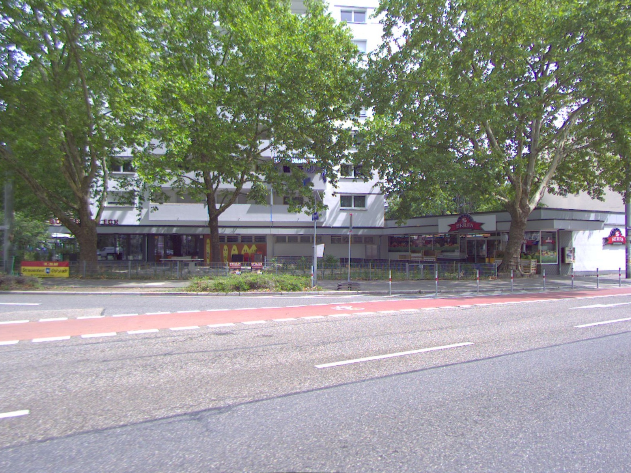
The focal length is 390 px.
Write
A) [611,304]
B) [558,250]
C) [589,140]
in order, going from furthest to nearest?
[558,250] > [589,140] > [611,304]

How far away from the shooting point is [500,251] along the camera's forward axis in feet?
90.6

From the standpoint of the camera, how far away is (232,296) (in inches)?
488

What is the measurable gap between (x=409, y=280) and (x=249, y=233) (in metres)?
19.1

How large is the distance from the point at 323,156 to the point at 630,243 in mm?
24959

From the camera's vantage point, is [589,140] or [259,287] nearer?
[259,287]

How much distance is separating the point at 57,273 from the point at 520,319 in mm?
21284

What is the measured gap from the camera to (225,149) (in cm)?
1887

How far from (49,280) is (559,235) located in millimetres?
30625

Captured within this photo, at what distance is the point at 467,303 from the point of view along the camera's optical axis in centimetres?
1069

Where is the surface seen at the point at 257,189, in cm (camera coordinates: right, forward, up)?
(-446, 2939, 340)

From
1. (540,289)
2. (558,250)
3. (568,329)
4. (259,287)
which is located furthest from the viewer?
(558,250)

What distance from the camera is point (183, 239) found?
3929 cm

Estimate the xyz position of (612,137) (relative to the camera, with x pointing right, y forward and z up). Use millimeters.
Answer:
(10178, 13684, 3273)

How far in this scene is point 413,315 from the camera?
862cm

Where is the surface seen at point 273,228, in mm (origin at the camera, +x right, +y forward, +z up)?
(-3539, 32521, 637)

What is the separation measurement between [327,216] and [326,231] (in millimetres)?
1298

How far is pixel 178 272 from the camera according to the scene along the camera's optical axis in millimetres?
19938

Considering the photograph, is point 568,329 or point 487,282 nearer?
point 568,329

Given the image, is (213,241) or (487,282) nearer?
(487,282)

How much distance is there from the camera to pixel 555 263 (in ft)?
88.2

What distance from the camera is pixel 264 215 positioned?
33.9m

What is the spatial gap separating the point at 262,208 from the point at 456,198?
5593 centimetres
